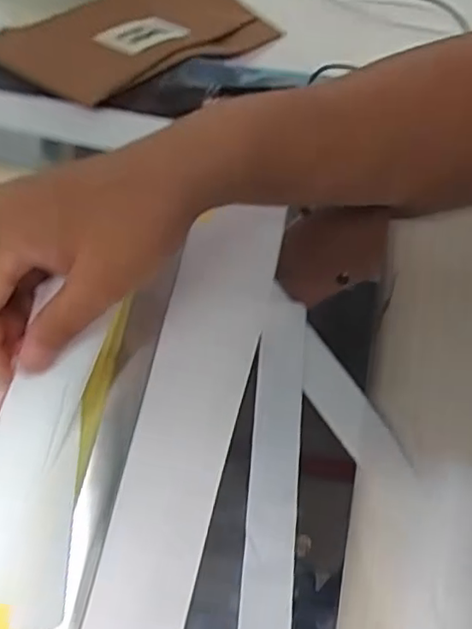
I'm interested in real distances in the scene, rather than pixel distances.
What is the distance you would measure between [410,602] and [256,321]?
0.17 metres

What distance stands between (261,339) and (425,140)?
5.69 inches

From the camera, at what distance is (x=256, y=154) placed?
0.994ft

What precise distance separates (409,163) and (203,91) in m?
0.17

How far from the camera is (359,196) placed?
354 millimetres

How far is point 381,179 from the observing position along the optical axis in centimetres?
34.6

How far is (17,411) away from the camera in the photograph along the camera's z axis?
31.4 centimetres

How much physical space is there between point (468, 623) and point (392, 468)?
8.3 cm

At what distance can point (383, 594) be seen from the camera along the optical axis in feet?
0.88

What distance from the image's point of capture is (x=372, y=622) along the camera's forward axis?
0.26 metres

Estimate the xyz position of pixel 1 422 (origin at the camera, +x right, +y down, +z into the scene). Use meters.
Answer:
(-0.118, 0.059, 0.311)

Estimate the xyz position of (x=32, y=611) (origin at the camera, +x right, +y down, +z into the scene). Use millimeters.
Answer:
(-95, 142, 268)

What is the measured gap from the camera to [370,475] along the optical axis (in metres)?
0.29

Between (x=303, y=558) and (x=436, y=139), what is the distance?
0.24 meters

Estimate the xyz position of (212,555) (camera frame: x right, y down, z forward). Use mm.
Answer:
(-11, 122, 278)

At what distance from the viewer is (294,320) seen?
33.5 cm

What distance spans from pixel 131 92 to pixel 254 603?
34.3 cm

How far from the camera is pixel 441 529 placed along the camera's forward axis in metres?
0.28
